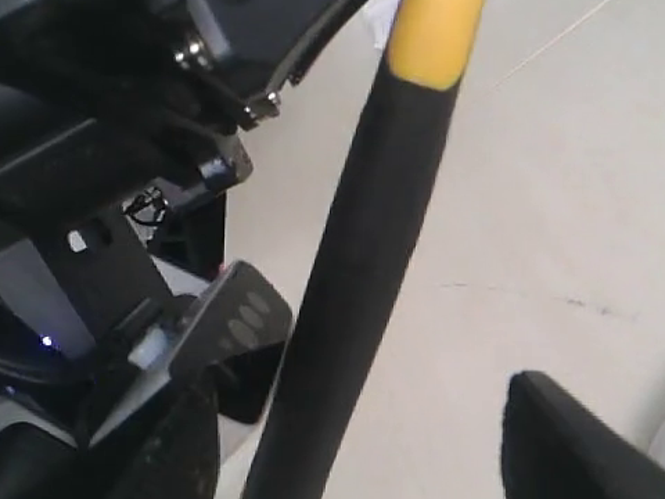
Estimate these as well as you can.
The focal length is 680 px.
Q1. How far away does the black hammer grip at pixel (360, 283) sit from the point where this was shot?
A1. Roughly 12.0 centimeters.

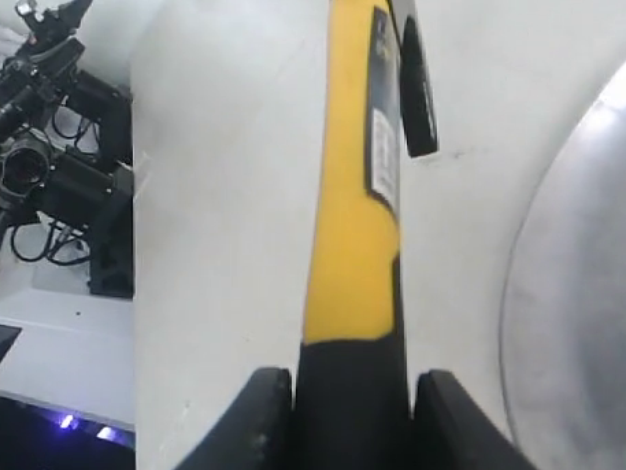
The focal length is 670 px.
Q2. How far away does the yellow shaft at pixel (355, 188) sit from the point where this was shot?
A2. Roughly 11.9 centimeters.

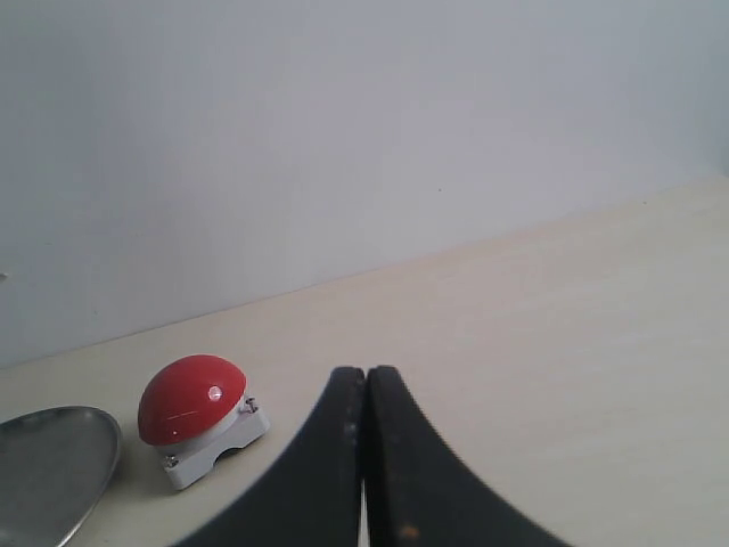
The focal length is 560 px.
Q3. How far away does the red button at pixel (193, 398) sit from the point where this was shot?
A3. Roughly 44.1 centimeters.

